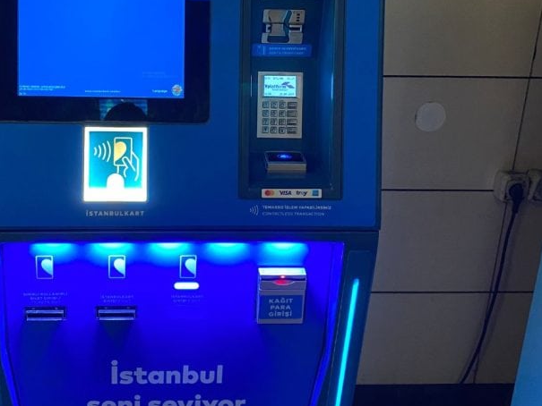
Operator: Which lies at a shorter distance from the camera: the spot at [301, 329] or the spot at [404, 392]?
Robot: the spot at [301, 329]
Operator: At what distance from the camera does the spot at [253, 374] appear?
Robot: ~1.81 m
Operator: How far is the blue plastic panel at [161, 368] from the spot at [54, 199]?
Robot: ~0.46 m
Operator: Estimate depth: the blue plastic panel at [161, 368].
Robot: ~1.80 m
